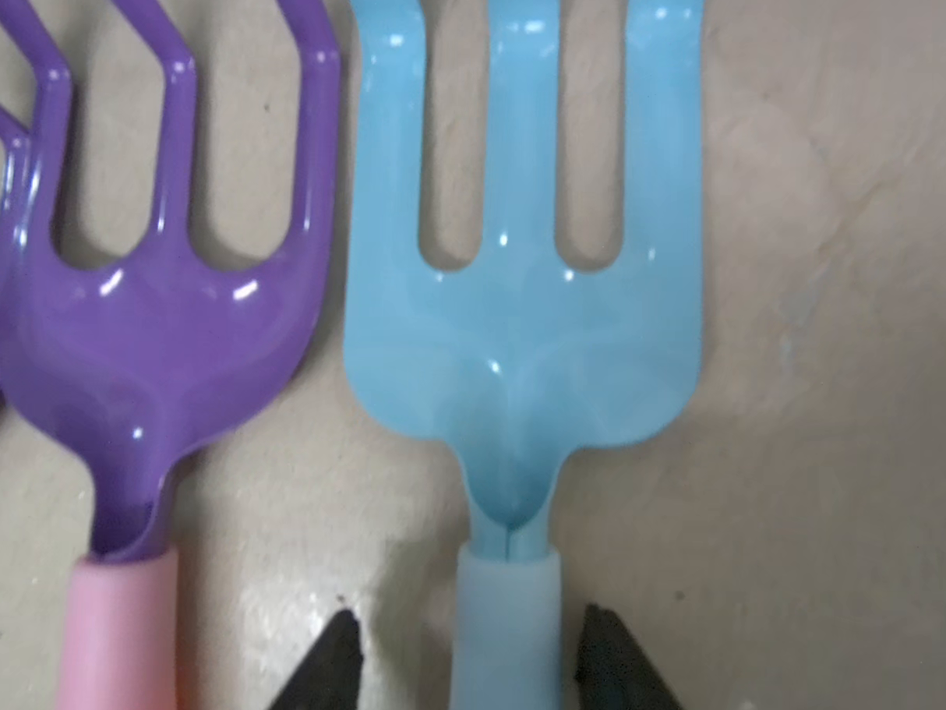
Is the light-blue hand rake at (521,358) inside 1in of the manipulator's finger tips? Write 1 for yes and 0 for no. 0
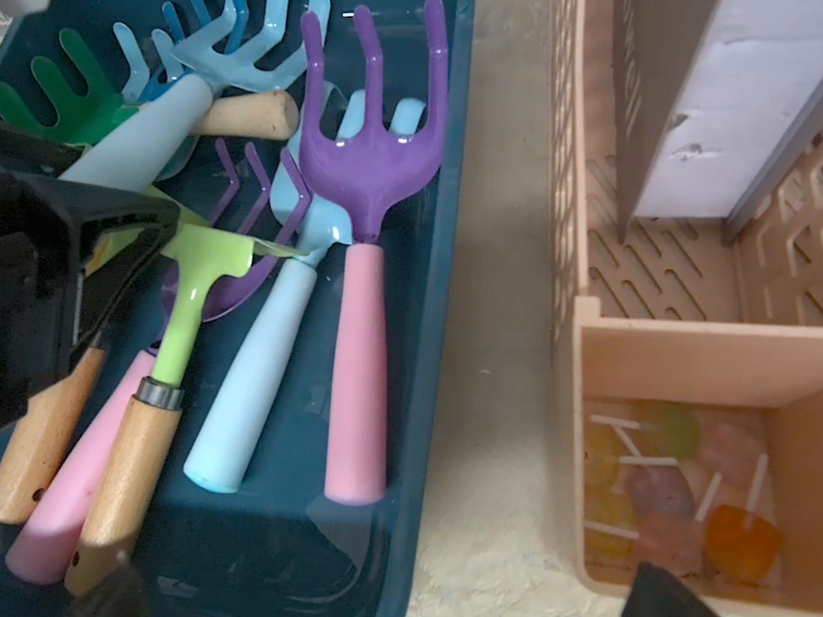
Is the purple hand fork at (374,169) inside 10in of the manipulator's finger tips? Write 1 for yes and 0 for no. 1
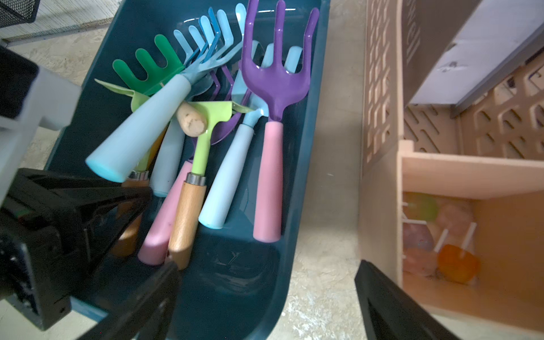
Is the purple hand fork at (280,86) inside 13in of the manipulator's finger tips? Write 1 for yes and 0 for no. 1
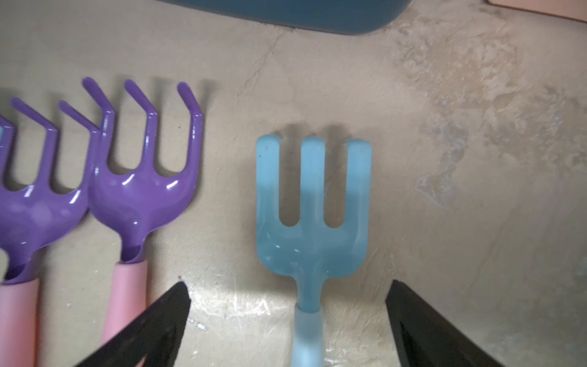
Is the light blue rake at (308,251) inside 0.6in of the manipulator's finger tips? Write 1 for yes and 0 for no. 0
